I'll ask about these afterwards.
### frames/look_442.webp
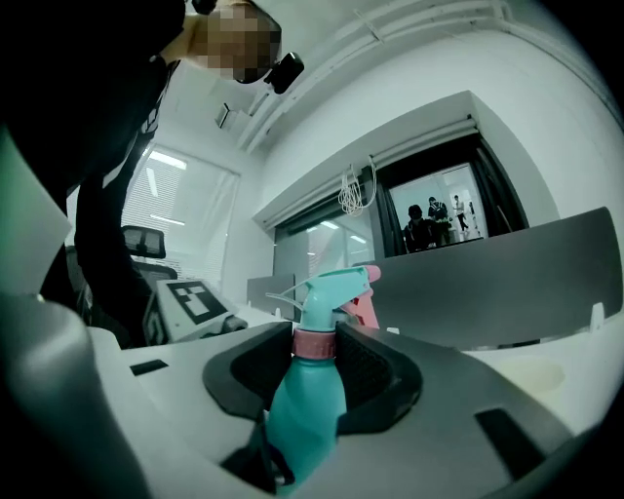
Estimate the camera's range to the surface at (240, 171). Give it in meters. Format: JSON {"value_m": 1.641}
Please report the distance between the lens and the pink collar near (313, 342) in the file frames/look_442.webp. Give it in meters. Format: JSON {"value_m": 0.091}
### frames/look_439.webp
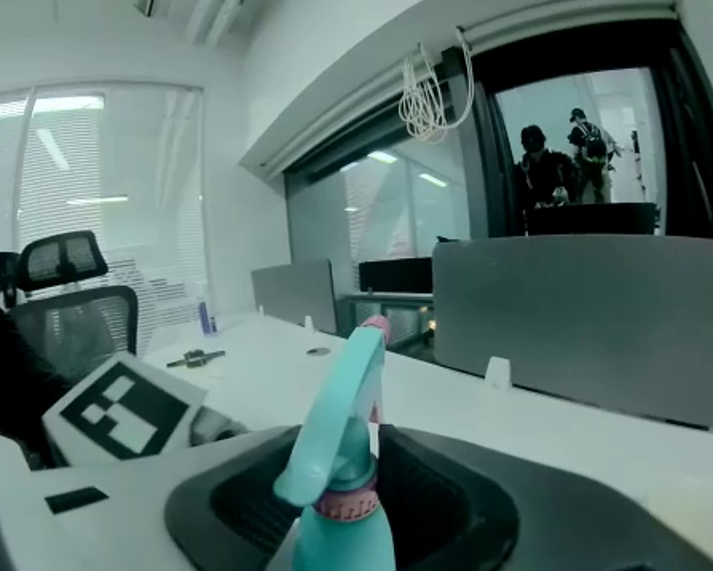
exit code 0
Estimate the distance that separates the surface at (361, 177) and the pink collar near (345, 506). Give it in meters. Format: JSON {"value_m": 1.556}
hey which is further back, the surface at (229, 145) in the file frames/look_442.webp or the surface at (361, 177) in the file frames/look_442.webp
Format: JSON {"value": "surface at (229, 145) in the file frames/look_442.webp"}
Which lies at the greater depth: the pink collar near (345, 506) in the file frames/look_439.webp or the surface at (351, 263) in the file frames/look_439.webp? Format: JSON {"value": "surface at (351, 263) in the file frames/look_439.webp"}
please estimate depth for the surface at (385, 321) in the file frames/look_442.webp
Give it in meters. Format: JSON {"value_m": 0.366}
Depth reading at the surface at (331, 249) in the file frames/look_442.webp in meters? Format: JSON {"value_m": 1.466}
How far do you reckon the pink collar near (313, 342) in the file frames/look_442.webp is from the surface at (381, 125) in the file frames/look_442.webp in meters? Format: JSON {"value_m": 0.999}
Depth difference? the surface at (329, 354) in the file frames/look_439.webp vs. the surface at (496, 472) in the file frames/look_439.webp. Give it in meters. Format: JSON {"value_m": 0.559}
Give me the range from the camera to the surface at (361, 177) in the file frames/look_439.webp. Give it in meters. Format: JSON {"value_m": 1.440}
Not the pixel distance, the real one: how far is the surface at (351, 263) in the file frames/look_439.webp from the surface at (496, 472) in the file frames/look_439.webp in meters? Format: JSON {"value_m": 1.681}
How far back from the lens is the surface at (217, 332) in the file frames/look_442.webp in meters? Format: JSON {"value_m": 0.116}
